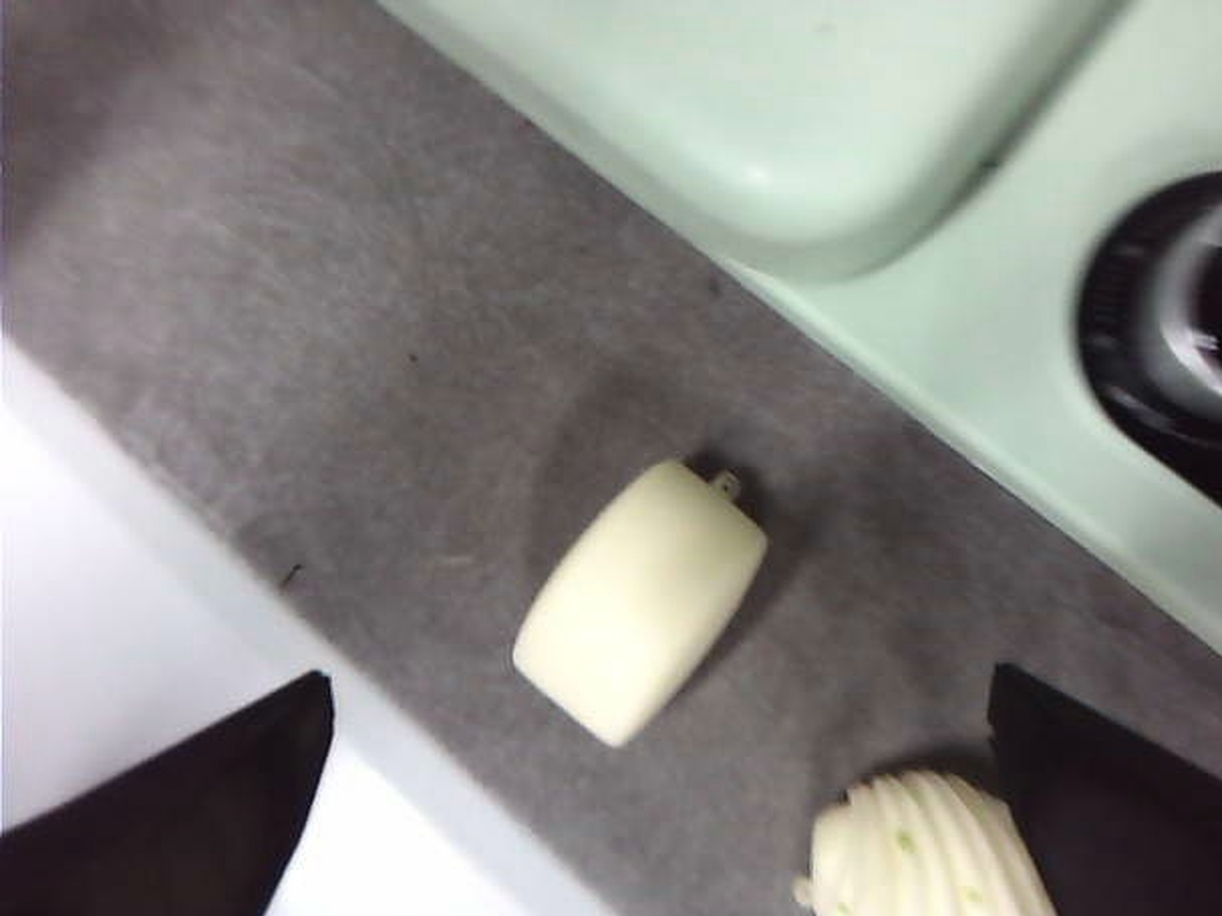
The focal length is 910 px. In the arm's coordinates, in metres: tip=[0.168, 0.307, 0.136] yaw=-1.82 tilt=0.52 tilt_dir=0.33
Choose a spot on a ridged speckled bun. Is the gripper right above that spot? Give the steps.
Ridged speckled bun: at (931, 874)
Where the gripper would land: (790, 626)
Error right in the picture ~ 0.034 m
Error up in the picture ~ -0.047 m
Picture right, in the arm's axes = (cos(yaw), sin(yaw)) = (cos(-1.82), sin(-1.82)) = (-0.247, -0.969)
Picture up, in the arm's axes = (-sin(yaw), cos(yaw)) = (0.969, -0.247)
Move = error right * picture right + error up * picture up = 0.034 * (-0.247, -0.969) + (-0.047) * (0.969, -0.247) = (-0.054, -0.021) m
Goal = tip + move = (0.168, 0.307) + (-0.054, -0.021) = (0.114, 0.286) m
Length of the move = sqrt((-0.054)**2 + (-0.021)**2) = 0.058 m
Lined up (within 0.02 m)? 0.058 >= 0.02, so no
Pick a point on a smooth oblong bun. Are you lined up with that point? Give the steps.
Smooth oblong bun: at (639, 596)
Where the gripper would land: (790, 626)
Error right in the picture ~ -0.025 m
Error up in the picture ~ 0.009 m
Picture right, in the arm's axes = (cos(yaw), sin(yaw)) = (cos(-1.82), sin(-1.82)) = (-0.247, -0.969)
Picture up, in the arm's axes = (-sin(yaw), cos(yaw)) = (0.969, -0.247)
Move = error right * picture right + error up * picture up = -0.025 * (-0.247, -0.969) + 0.009 * (0.969, -0.247) = (0.015, 0.022) m
Goal = tip + move = (0.168, 0.307) + (0.015, 0.022) = (0.183, 0.329) m
Length of the move = sqrt(0.015**2 + 0.022**2) = 0.027 m
Lined up (within 0.02 m)? 0.027 >= 0.02, so no
